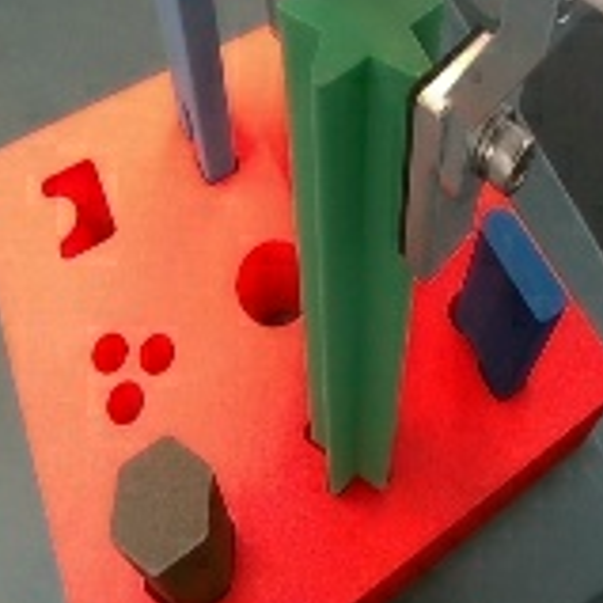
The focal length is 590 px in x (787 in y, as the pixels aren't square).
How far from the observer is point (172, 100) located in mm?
320

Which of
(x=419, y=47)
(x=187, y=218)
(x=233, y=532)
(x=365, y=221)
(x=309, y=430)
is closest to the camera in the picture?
(x=419, y=47)

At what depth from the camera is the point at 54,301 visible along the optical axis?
0.896 feet

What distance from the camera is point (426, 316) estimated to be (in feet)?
0.865

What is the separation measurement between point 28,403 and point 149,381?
49 millimetres

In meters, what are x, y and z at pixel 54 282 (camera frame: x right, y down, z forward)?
(-0.111, -0.006, 0.277)

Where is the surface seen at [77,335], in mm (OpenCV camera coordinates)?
(-97, 11, 265)

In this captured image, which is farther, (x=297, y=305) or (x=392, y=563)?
(x=297, y=305)

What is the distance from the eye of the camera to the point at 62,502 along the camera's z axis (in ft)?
0.776

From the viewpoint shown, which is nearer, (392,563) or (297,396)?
(392,563)

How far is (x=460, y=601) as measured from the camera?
262mm

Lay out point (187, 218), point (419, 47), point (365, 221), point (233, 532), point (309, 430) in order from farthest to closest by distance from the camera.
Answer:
1. point (187, 218)
2. point (309, 430)
3. point (233, 532)
4. point (365, 221)
5. point (419, 47)

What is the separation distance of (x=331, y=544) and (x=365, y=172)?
13.0cm

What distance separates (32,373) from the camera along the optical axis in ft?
0.849

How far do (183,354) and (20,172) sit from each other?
11.8cm

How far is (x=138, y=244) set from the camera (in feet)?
0.932

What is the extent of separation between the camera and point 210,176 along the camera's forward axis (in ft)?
0.959

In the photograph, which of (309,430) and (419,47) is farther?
(309,430)

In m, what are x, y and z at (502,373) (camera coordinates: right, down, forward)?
(0.082, 0.022, 0.236)

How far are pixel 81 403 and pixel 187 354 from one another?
0.148ft

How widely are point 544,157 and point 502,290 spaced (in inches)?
6.98

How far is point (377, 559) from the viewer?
0.223 m

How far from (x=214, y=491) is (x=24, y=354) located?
0.389ft
